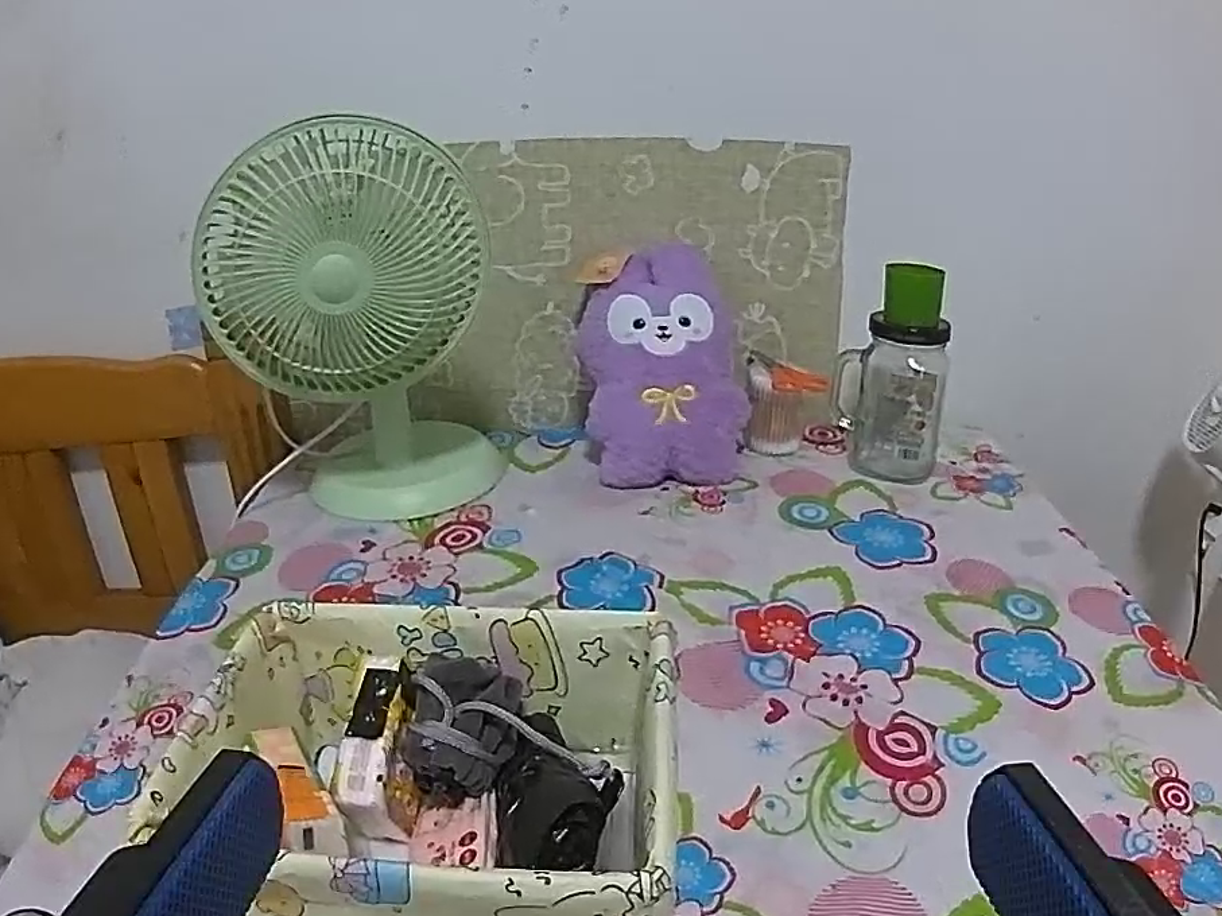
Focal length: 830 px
Looking at a transparency of this image from the side where it reads correctly, is the green desk fan to the left or right? -> left
Before grasping, the arm should get the green desk fan into the image centre. Should the camera yaw left or right? -> left
For an arm entering from the left edge of the camera's view, which of the purple plush toy or the green lid is first in line? -> the purple plush toy
Suppose the image is rotated so its left edge becomes the top edge. Would the purple plush toy be above or below the green lid? -> above
